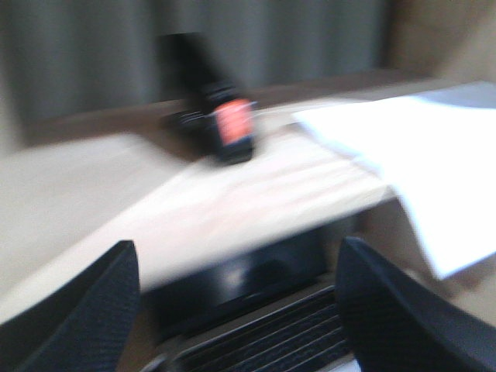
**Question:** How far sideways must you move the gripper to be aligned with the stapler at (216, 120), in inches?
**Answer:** left 0.6

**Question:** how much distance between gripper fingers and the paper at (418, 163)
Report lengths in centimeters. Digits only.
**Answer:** 24.4

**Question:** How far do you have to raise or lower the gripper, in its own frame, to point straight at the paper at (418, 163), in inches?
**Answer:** down 1.5

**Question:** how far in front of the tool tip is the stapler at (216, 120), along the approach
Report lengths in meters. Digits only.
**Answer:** 0.203

